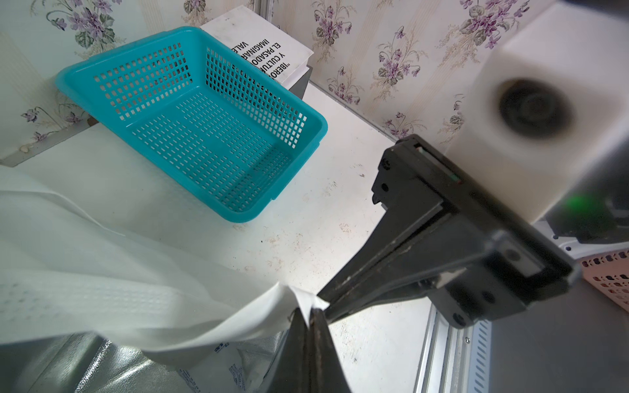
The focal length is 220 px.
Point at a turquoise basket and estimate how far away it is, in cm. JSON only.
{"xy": [195, 108], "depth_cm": 48.0}
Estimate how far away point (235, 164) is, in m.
0.443
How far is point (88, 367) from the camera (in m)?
0.262
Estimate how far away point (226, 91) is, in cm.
49.4
